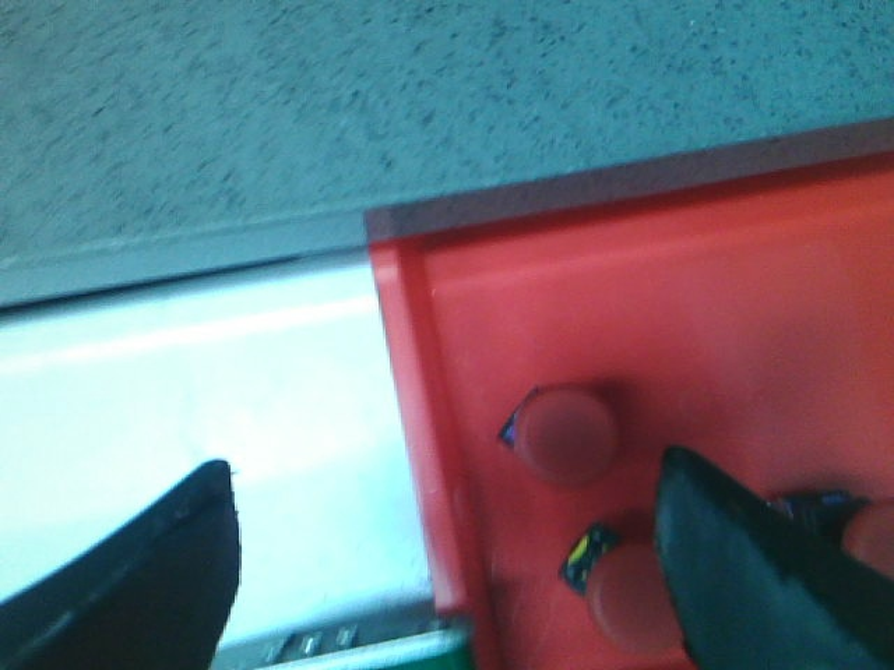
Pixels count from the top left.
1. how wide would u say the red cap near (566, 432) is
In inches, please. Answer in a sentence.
That'd be about 1.4 inches.
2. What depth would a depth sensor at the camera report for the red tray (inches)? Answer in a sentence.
It's 12.8 inches away.
